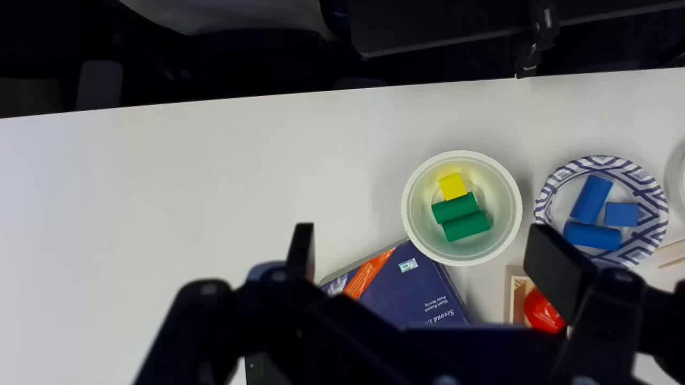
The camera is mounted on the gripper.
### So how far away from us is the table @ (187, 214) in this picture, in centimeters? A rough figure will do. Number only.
71

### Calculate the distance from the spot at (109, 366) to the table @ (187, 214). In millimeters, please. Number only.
356

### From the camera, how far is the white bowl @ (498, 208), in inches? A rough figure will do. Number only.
21

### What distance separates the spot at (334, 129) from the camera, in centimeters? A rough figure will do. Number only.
63

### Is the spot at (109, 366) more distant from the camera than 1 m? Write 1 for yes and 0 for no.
0

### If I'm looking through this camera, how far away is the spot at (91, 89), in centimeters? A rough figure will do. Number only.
82

